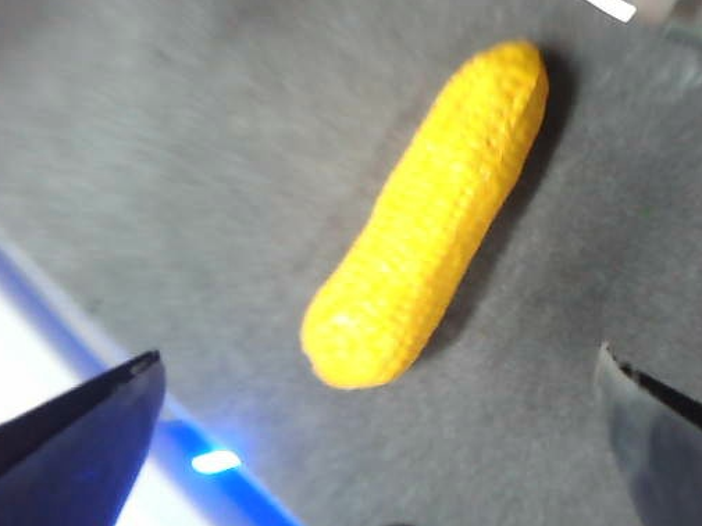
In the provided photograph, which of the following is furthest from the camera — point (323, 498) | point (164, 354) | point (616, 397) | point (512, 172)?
point (164, 354)

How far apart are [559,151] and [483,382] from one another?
0.089 meters

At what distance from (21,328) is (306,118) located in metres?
0.169

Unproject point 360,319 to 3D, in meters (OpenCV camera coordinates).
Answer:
(0.003, 0.019, 0.206)

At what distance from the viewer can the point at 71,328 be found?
0.973 feet

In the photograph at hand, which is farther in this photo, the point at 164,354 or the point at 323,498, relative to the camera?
the point at 164,354

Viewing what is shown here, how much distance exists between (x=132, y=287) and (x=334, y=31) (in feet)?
0.467

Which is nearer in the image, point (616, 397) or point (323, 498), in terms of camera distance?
point (616, 397)

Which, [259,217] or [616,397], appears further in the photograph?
[259,217]

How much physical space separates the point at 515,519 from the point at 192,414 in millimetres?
136

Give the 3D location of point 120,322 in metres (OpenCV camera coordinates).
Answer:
(-0.102, 0.026, 0.287)

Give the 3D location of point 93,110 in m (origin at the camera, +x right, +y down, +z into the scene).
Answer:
(-0.119, -0.072, 0.301)

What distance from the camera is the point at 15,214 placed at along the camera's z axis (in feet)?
1.028

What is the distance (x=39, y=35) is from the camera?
31.7 centimetres

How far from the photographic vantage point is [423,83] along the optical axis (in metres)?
0.244

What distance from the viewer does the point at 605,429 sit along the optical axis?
11.7 centimetres

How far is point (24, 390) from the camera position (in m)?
0.304

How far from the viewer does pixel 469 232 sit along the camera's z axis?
0.678 ft

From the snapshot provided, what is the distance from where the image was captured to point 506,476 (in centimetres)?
22.3

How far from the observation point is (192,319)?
27.4 centimetres

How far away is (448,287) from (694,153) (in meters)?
0.096

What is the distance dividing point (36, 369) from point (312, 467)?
0.143 metres

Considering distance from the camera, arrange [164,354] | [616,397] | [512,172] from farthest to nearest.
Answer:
[164,354], [512,172], [616,397]
